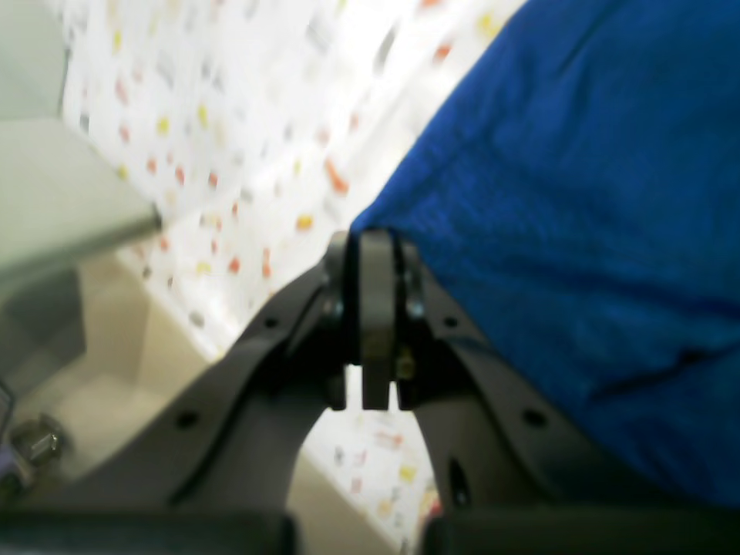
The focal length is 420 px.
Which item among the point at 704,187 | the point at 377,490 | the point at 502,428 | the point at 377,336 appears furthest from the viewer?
the point at 377,490

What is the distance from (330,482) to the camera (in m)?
0.320

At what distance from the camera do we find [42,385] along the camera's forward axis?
19.24 inches

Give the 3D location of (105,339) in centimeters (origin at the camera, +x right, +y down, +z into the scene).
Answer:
(-24.1, 5.7, 37.6)

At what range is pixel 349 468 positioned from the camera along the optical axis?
307mm

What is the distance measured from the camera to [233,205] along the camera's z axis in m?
0.259

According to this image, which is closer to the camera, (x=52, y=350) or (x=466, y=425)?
(x=466, y=425)

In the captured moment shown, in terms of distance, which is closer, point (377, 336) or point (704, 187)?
point (377, 336)

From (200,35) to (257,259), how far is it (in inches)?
4.99

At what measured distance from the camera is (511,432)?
0.196ft

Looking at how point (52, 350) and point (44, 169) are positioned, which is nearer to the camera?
point (44, 169)

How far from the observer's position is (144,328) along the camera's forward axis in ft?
1.122

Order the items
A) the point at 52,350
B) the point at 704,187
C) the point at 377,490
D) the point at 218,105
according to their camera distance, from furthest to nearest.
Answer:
the point at 52,350 > the point at 377,490 > the point at 218,105 > the point at 704,187

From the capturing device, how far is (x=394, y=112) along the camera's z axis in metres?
0.198

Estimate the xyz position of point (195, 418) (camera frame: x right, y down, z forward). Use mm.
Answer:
(-27, 22, 64)

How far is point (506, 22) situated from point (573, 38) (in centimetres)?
3.0

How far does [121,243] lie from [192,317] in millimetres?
70

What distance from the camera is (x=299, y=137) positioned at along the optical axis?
0.222m

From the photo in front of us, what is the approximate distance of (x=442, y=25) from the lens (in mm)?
175

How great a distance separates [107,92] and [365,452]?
29.3 cm

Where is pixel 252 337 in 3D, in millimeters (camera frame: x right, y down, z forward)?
(-23, 12, 82)

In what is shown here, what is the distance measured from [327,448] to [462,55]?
268mm
